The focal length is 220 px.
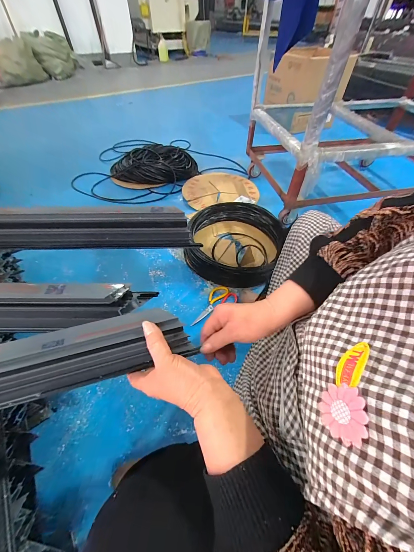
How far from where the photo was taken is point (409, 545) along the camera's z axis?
110 mm

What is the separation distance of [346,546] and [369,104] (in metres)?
1.89

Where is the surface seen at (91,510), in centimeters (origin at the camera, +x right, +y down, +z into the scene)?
(-27.3, 55.7, 53.0)

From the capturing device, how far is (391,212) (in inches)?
10.23

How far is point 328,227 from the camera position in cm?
51.7

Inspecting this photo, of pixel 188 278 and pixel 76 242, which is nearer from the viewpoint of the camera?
pixel 76 242

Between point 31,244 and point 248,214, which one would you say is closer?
point 31,244

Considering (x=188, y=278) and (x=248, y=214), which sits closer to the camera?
(x=188, y=278)

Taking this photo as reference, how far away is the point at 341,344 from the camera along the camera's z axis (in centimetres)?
19.7

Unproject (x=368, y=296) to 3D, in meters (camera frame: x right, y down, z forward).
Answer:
(0.148, 0.019, 0.205)

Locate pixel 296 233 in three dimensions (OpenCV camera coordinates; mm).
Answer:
(218, -104, 545)

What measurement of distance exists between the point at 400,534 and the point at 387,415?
0.178ft

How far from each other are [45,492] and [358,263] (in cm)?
85.1

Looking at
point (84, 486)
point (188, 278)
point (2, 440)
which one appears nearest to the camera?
point (2, 440)

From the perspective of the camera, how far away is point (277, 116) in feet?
6.00

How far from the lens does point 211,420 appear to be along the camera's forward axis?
0.733 ft

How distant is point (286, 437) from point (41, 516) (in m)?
0.66

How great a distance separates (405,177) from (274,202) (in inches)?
36.96

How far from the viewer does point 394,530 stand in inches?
4.70

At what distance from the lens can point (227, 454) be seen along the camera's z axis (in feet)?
0.69

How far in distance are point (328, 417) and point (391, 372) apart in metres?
0.06

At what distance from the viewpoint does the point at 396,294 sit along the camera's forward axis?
187 mm

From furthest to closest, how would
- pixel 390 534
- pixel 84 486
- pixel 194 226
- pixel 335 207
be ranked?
pixel 335 207
pixel 194 226
pixel 84 486
pixel 390 534
